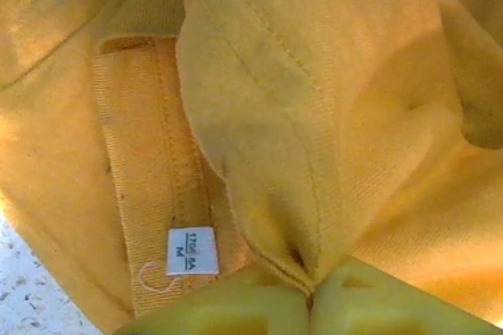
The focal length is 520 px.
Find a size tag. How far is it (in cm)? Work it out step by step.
Position in the image: (191, 247)
Endpoints: (167, 251), (215, 251)
Apparent span = 215 - 167 = 48 px
Real span: about 1.6 cm
Distance from the camera = focal length * real span / apparent span = 520 * 1.6 / 48 = 17.3 cm
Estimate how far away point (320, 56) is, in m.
0.10
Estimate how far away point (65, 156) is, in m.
0.18
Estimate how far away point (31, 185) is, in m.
0.18
